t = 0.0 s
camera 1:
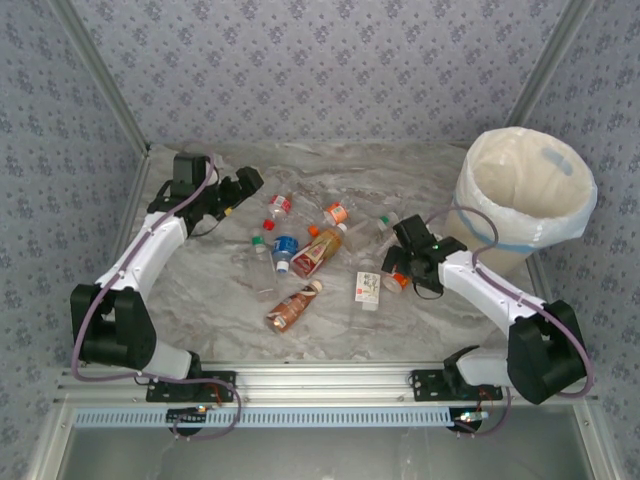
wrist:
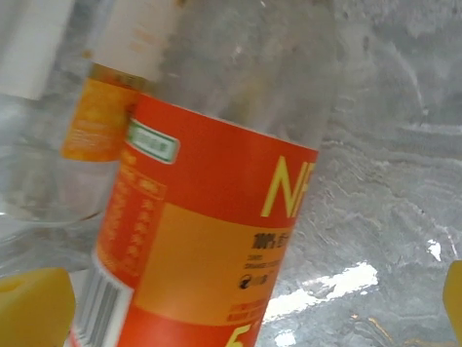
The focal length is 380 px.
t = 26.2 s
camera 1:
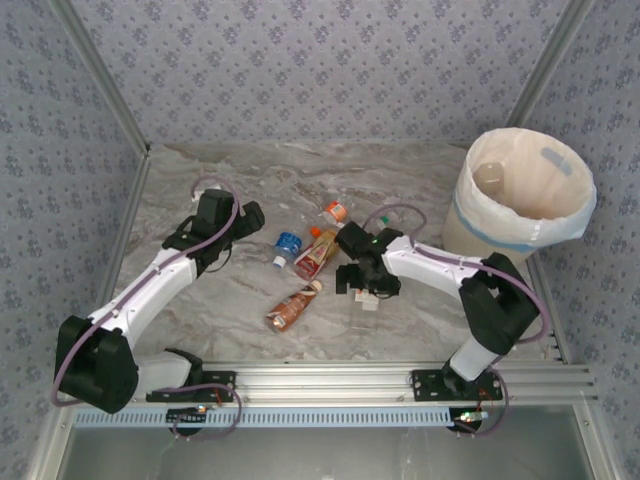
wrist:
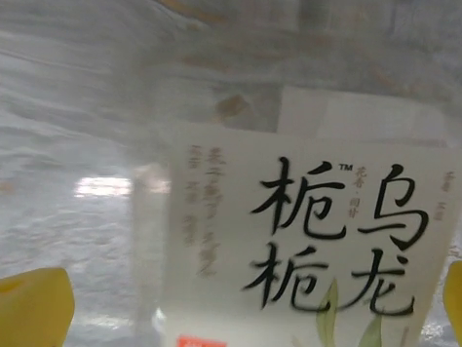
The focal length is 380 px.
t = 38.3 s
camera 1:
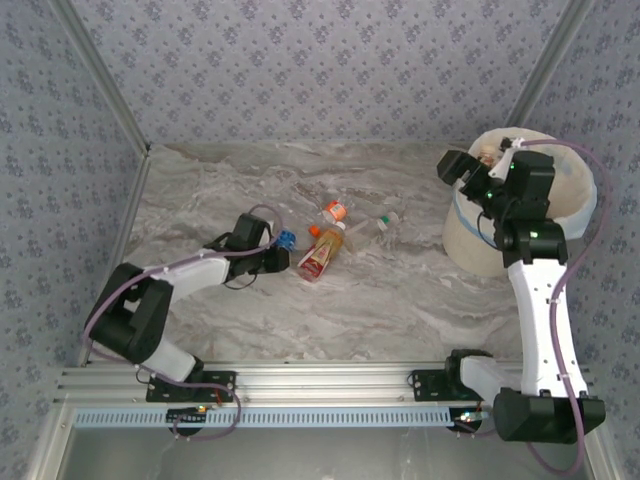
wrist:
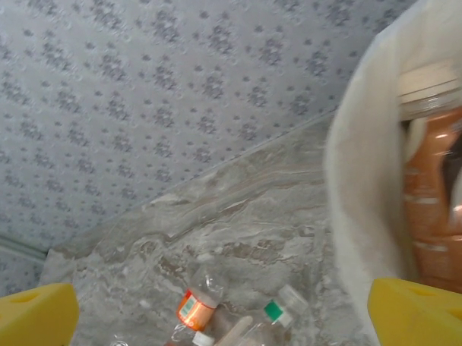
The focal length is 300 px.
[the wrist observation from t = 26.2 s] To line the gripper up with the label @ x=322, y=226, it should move one centimetre right and three centimetres up.
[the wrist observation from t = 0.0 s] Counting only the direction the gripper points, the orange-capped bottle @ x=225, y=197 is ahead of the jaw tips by one centimetre.
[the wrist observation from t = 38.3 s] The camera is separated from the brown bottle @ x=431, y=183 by eighteen centimetres.
